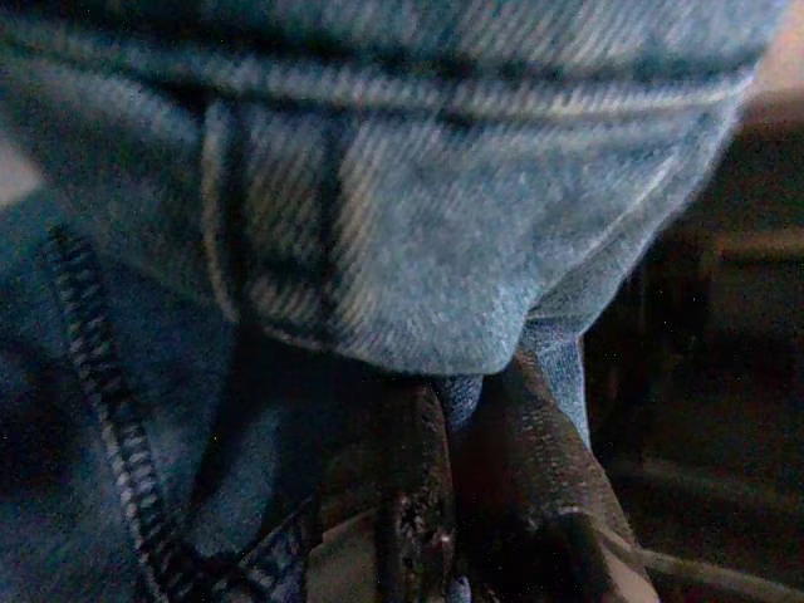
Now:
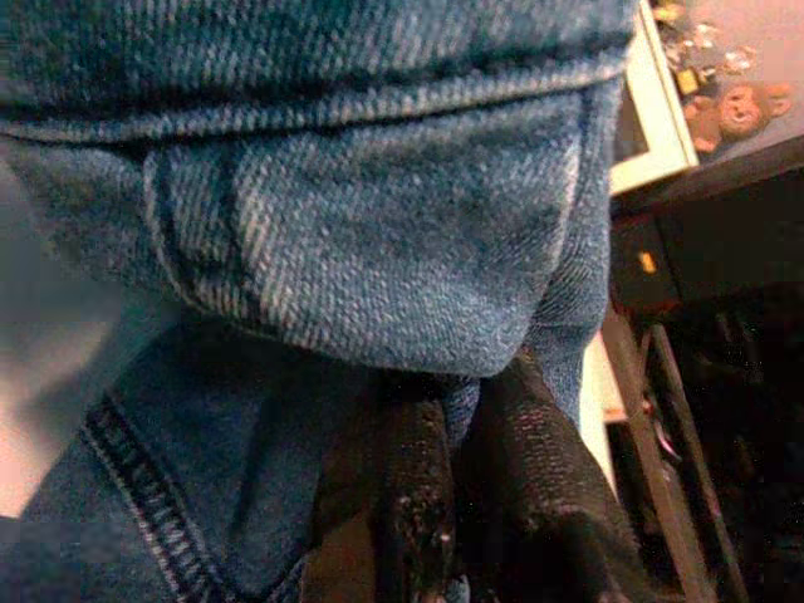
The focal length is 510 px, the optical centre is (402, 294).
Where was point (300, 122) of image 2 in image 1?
moved
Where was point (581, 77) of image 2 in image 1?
moved
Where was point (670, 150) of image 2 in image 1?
hidden
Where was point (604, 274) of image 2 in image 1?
on the gripper
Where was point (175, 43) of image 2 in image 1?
out of view
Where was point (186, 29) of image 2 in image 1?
out of view
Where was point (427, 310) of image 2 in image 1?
moved
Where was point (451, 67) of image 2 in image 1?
moved
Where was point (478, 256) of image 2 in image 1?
moved
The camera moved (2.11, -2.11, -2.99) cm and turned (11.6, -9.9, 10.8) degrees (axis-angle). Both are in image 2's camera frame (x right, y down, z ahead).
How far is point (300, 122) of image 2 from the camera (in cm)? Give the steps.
Same point in image 1: it moved, so can't triangulate
Depth by eye: about 5.4 cm
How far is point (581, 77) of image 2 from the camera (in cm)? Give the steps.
Same point in image 1: it moved, so can't triangulate
Depth by eye: about 5.4 cm
